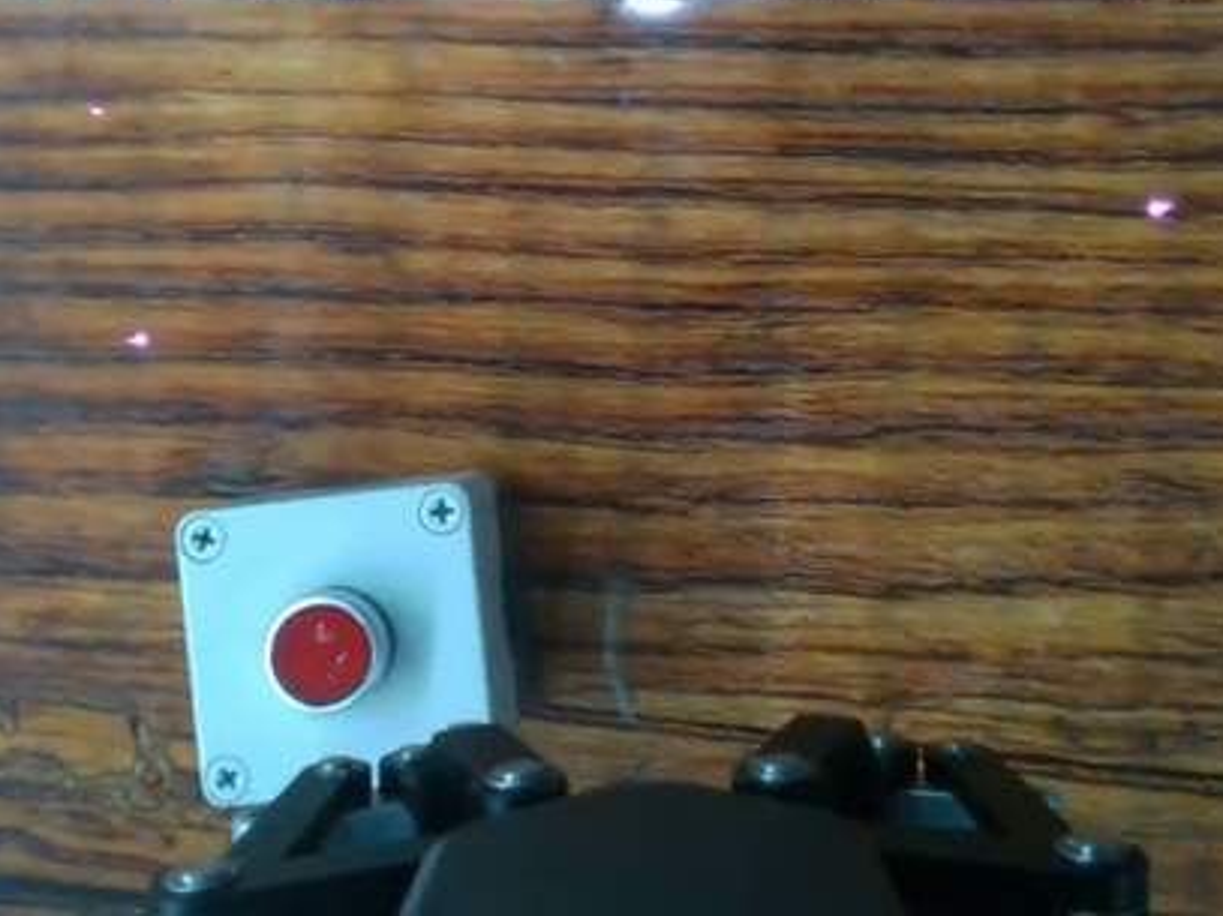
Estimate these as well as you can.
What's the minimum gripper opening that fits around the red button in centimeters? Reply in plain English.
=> About 2.3 cm, judging by the image.
